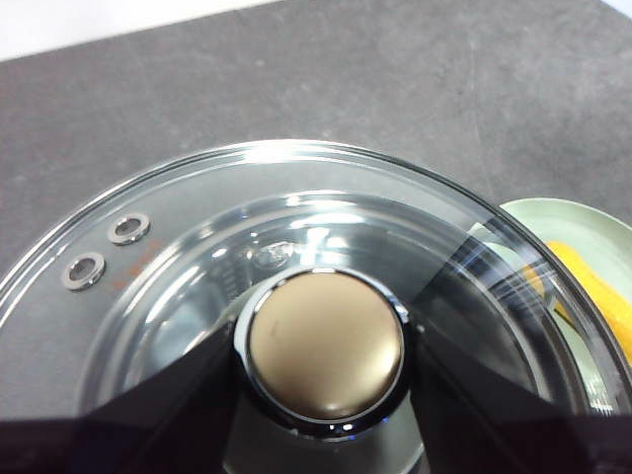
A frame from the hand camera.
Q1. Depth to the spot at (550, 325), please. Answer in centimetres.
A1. Around 15.9 cm.

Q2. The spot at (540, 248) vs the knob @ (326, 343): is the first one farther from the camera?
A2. Yes.

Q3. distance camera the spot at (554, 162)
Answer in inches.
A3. Around 20.9 in.

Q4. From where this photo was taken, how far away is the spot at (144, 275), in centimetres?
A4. Around 17.3 cm.

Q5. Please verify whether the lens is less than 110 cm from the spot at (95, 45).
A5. Yes.

